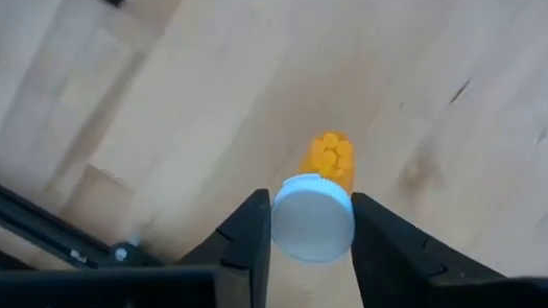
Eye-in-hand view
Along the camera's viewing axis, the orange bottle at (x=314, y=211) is 9 cm out.
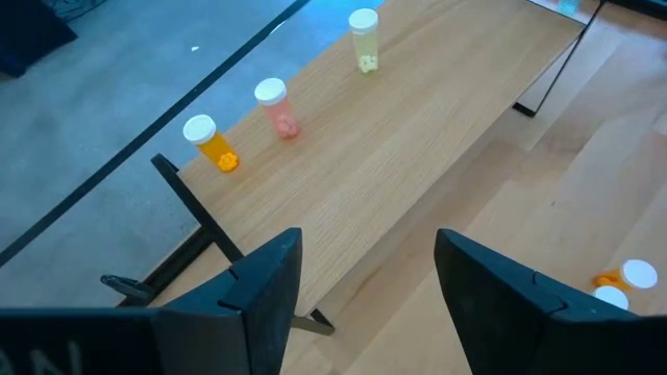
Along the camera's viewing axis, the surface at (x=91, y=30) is 213 cm out.
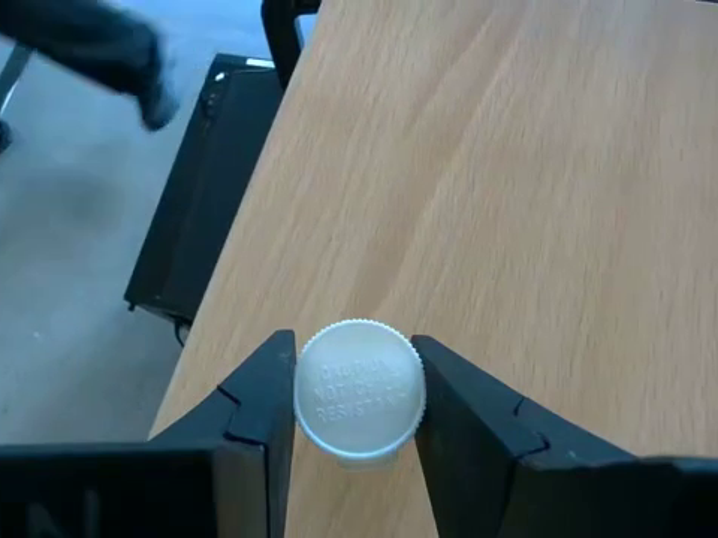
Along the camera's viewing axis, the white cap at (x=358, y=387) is 9 cm out.
